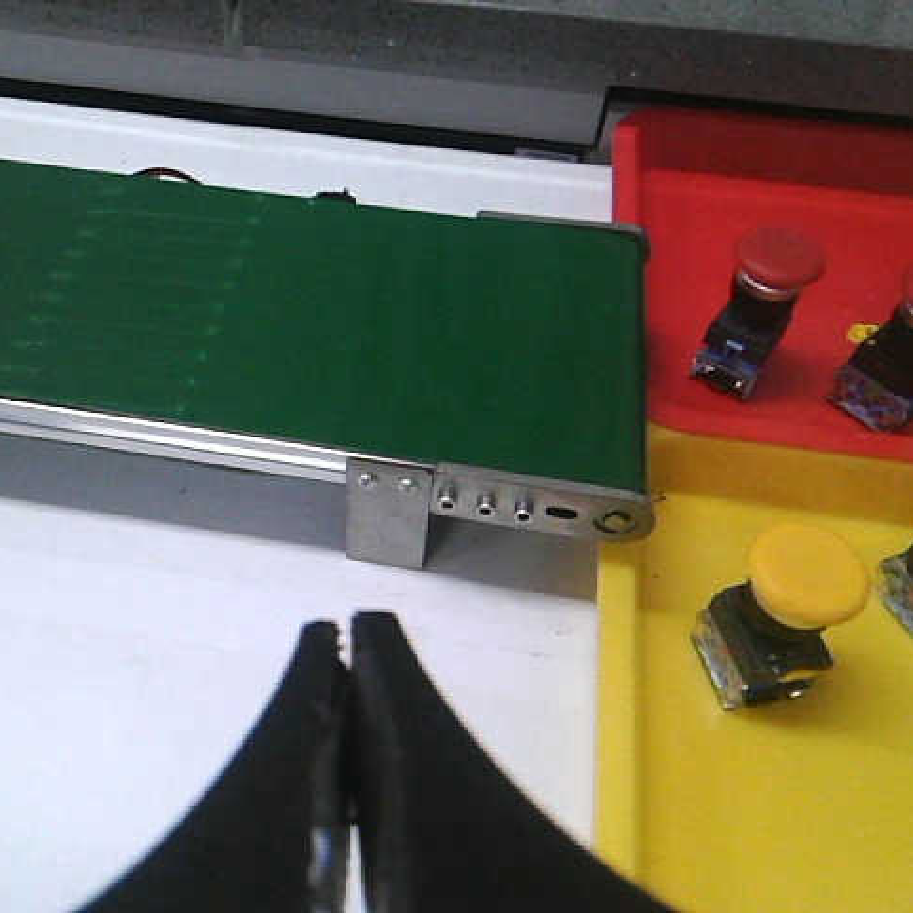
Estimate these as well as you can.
I need the approach-axis distance from the fingertips to the yellow tray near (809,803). Answer in m. 0.169 m
What distance along the pointing axis separates the jaws from the yellow button near (809,579) (m)? 0.172 m
What is the current distance between the fingertips and the red button near (778,257) (m)? 0.358 m
Find the left/right offset of the yellow button near (809,579) relative to the tips of the gripper. Answer in m. right 0.147 m
Is the yellow tray rightward of where the gripper currently is? yes
